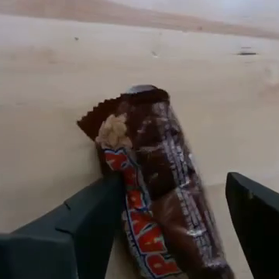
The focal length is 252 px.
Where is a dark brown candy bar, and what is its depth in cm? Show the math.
Position in the image: (163, 167)
Endpoints: (125, 204), (199, 177)
Size in pixels = √((199 - 125)² + (204 - 177)²) = 79 px
Physical size ≈ 3.0 cm
Depth = focal length · physical size / size in pixels = 252 · 3.0 / 79 = 9.6 cm
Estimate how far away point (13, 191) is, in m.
0.096
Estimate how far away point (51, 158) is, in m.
0.103
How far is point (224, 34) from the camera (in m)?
0.148
